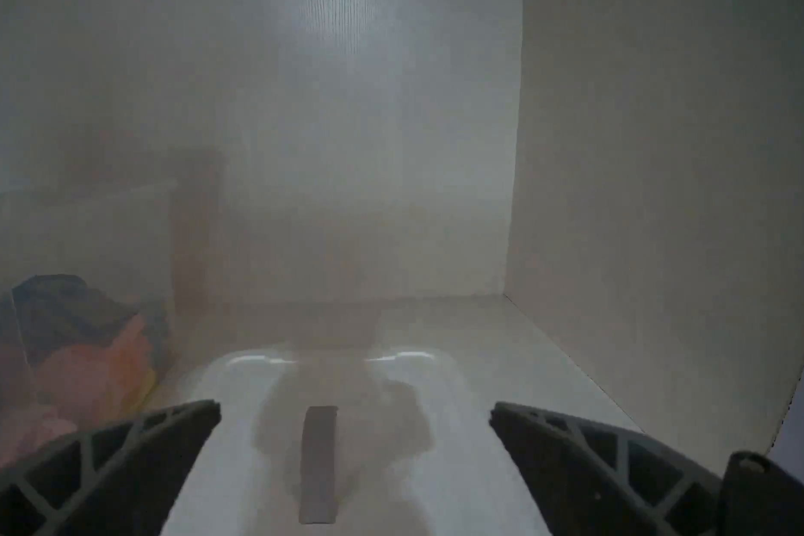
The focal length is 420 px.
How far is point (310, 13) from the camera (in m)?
0.586
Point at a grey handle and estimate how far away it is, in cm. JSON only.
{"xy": [316, 463], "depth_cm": 30.3}
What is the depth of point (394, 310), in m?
0.683
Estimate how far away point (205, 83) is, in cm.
61.0
